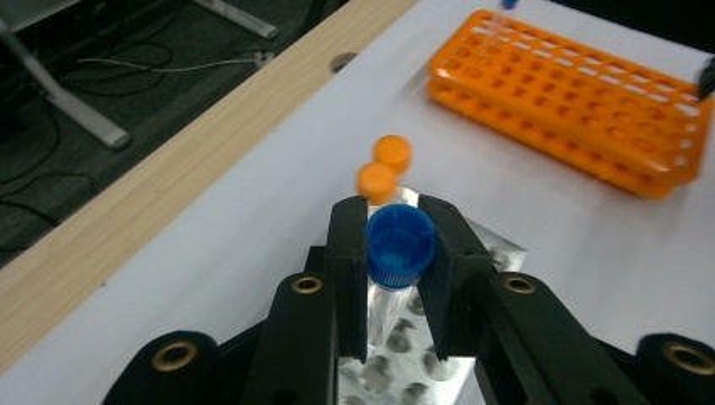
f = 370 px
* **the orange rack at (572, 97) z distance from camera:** 34 cm
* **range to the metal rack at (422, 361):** 19 cm
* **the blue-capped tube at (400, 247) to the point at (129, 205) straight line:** 34 cm
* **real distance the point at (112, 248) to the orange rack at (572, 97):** 44 cm
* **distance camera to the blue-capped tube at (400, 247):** 9 cm
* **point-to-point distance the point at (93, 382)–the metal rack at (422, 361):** 23 cm
